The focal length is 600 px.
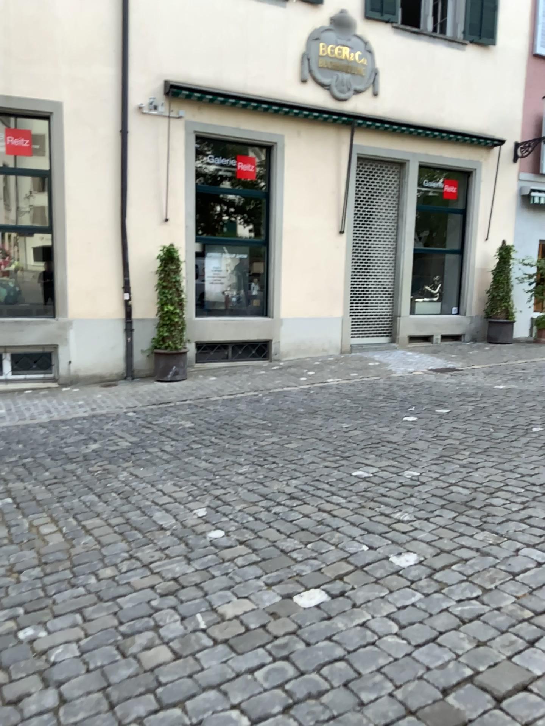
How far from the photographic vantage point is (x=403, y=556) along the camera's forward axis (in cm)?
304

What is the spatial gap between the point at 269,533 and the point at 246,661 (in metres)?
1.20

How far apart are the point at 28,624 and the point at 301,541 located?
141 centimetres

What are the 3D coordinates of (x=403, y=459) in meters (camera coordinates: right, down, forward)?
(1.02, 0.78, 4.75)

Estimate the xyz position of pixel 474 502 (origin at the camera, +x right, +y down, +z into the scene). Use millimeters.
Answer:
(1251, 882, 3748)

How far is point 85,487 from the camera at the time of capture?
4527mm

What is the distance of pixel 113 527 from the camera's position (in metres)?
3.71

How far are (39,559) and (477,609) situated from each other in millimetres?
2282

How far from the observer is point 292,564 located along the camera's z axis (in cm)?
303

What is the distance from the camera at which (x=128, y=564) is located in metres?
3.17

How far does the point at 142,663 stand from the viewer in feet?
7.50

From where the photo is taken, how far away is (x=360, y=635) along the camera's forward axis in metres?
2.38

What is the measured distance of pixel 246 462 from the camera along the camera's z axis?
16.3 ft

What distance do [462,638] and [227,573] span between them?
117 centimetres

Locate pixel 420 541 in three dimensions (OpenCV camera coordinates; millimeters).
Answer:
(782, 966, 3205)

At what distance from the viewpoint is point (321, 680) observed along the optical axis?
2.12 m
